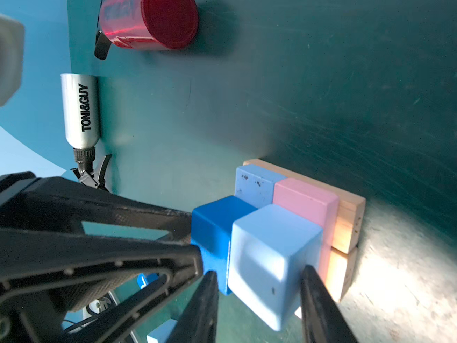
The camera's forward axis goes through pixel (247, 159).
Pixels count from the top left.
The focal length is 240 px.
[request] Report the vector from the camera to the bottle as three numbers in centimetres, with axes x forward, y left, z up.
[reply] (36.7, 27.0, 9.0)
